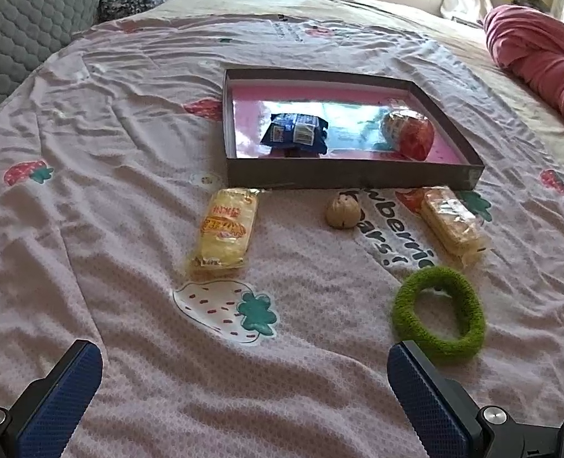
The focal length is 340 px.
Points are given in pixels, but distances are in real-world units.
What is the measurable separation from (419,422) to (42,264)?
0.926 feet

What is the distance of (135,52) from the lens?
22.14 inches

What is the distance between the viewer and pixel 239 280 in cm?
25.5

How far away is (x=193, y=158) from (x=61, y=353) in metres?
0.24

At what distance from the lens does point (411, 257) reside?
285mm

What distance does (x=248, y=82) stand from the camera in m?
0.47

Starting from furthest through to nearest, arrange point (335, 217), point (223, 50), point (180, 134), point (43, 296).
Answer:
point (223, 50) → point (180, 134) → point (335, 217) → point (43, 296)

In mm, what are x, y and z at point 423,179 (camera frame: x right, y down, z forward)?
(157, -55, 355)

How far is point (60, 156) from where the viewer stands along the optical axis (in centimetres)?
33.5

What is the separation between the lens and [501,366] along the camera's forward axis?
206mm

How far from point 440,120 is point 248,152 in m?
0.29

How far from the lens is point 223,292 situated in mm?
247

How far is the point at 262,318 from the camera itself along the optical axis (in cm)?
23.5

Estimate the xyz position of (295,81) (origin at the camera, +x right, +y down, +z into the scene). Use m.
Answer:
(0.025, -0.224, 0.485)

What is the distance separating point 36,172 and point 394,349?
388 millimetres

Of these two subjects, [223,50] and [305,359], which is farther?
[223,50]

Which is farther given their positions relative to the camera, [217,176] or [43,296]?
[217,176]

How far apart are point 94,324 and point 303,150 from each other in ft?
0.91

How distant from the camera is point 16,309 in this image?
0.671ft

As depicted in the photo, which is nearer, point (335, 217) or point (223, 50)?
point (335, 217)

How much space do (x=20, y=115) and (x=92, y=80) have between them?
0.484ft

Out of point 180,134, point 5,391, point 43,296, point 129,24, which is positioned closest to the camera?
point 5,391

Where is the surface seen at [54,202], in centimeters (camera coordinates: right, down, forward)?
(-22.1, -2.9, 28.2)
